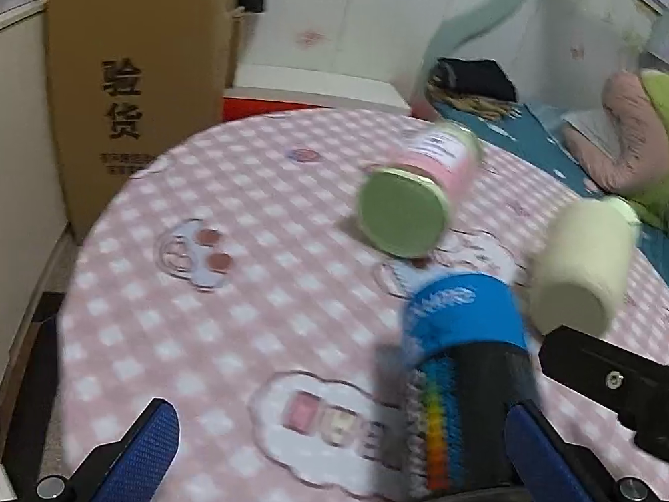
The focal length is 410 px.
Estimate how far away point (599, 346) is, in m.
0.11
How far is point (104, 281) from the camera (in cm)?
22.1
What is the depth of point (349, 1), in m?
1.33
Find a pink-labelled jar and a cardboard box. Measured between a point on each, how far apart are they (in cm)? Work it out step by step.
Pink-labelled jar: pixel (407, 199), depth ≈ 26.0 cm
Cardboard box: pixel (137, 39), depth ≈ 73.5 cm
Difference across the image ≈ 72.2 cm
Depth difference = 73.5 − 26.0 = 47.5 cm
Straight-line distance = √(difference across the image² + depth difference²) = √(72.2² + 47.5²) = 86.4 cm
